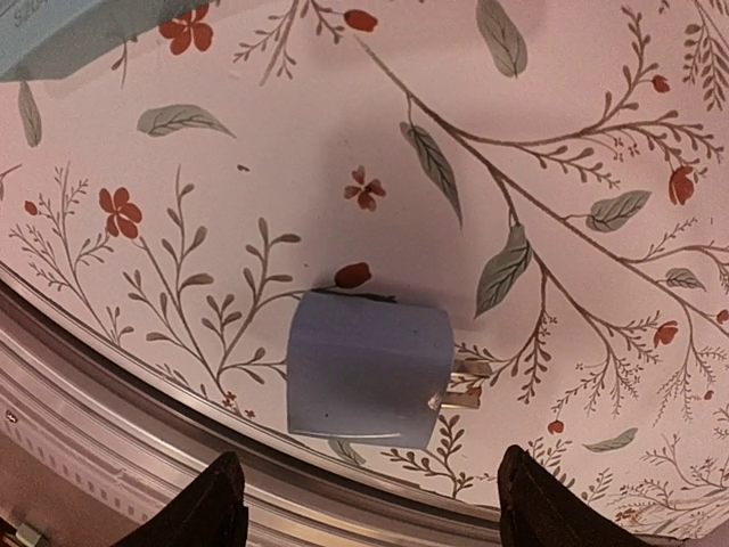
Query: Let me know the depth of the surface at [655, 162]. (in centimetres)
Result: I'd say 9.0 cm.
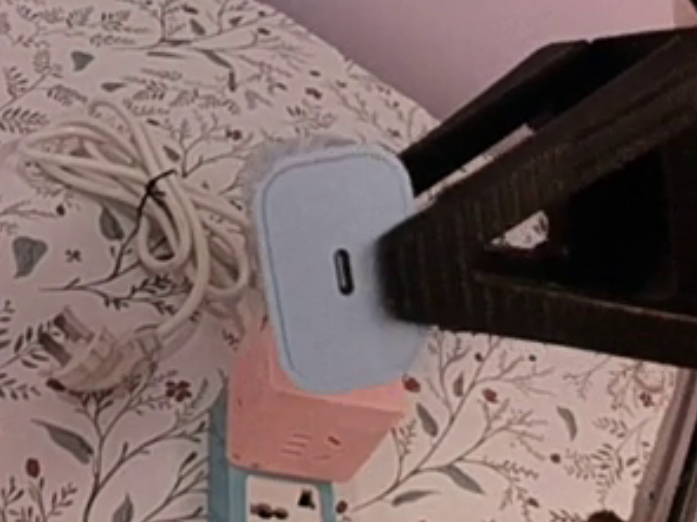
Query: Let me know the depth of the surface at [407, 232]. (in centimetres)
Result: I'd say 13.6 cm.
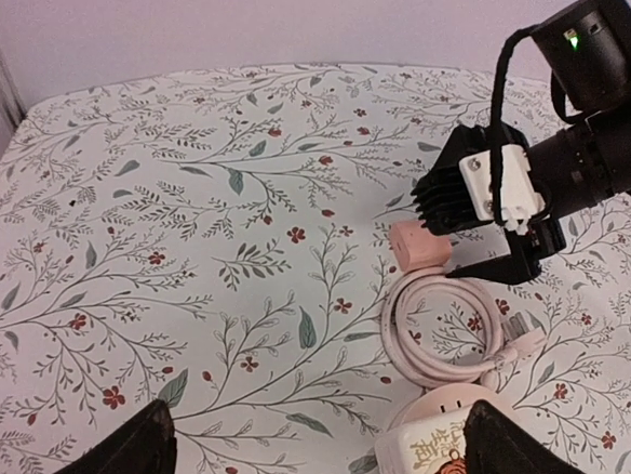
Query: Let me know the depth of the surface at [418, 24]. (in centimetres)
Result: I'd say 49.6 cm.
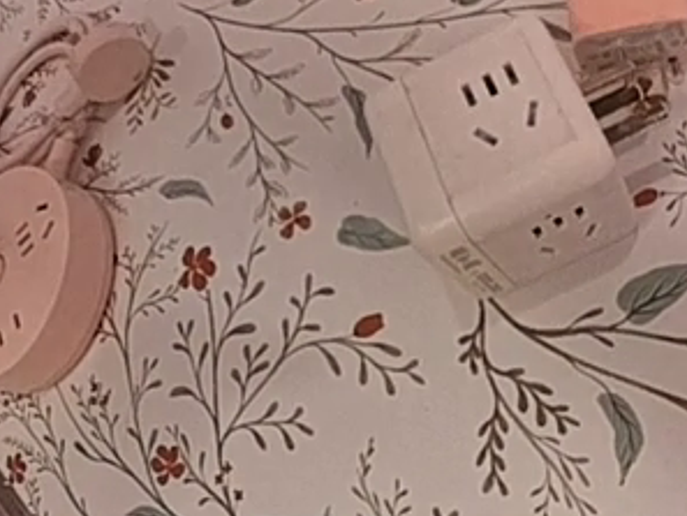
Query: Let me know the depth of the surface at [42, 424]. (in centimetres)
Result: I'd say 32.8 cm.
